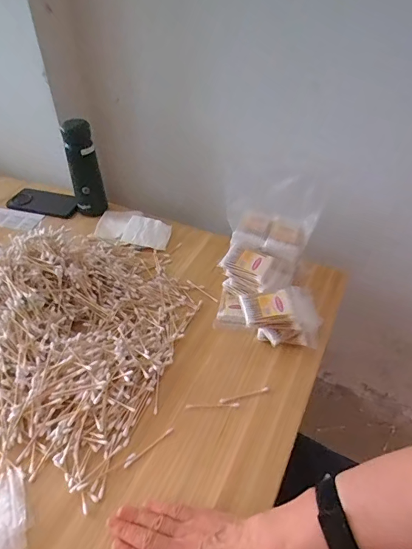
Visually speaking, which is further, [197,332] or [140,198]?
[140,198]

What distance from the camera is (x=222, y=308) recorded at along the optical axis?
0.60m

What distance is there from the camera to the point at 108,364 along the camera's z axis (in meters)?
0.50

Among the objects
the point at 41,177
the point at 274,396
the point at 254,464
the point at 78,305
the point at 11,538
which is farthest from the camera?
the point at 41,177

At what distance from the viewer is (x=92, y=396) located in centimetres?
47.8

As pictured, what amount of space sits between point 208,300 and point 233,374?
132 millimetres

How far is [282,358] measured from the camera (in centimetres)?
54.3

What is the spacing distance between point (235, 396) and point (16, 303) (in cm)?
32.4

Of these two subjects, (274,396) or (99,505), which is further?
(274,396)

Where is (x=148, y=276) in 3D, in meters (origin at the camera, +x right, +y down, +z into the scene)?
(-0.096, 0.003, 0.649)

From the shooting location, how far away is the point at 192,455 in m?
0.45

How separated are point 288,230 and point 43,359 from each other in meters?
0.39

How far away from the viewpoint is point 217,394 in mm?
511

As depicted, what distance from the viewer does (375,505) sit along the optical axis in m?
0.32

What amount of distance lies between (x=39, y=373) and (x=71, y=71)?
0.58 m

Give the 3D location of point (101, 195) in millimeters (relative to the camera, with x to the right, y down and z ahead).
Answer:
(-202, -154, 750)

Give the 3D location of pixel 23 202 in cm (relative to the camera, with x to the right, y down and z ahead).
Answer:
(-37.4, -14.7, 79.2)

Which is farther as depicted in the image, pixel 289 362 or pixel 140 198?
pixel 140 198

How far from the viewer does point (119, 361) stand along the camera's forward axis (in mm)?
505

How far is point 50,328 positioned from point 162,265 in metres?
0.22

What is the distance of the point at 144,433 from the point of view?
0.47m

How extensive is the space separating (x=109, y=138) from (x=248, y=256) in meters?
0.43

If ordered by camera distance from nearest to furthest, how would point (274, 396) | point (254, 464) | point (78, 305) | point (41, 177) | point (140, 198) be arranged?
point (254, 464) → point (274, 396) → point (78, 305) → point (140, 198) → point (41, 177)
